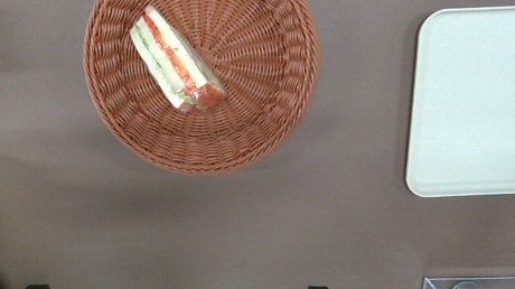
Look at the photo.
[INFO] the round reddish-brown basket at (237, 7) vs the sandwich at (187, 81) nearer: the sandwich
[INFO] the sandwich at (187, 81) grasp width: 57 mm
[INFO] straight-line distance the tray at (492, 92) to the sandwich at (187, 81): 433 mm
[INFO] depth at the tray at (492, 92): 600 mm
